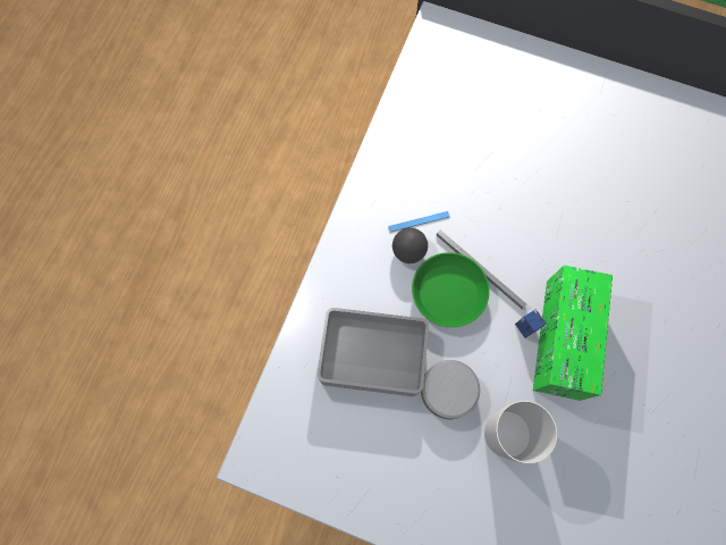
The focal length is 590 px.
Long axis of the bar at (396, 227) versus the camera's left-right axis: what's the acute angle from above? 15 degrees.
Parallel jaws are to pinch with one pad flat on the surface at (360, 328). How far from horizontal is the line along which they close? 90 degrees.
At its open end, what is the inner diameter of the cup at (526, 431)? 7.7 cm.
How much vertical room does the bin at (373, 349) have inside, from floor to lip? 4.6 cm.
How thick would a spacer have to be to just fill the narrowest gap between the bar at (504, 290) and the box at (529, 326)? 1.3 cm.
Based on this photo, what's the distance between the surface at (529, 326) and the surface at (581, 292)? 8.9 cm.
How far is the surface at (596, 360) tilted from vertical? 90 degrees.
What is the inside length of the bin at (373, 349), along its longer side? 14.5 cm.
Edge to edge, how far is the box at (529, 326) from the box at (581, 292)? 0.6 cm.
